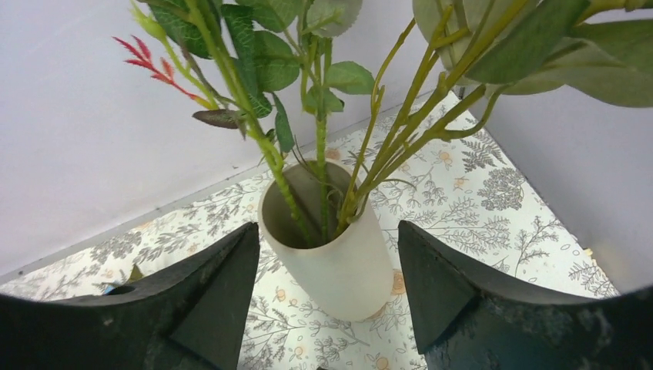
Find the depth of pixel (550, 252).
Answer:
Approximately 37.3 cm
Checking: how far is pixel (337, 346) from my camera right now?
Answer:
Approximately 37.0 cm
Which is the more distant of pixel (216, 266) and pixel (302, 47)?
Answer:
Pixel (302, 47)
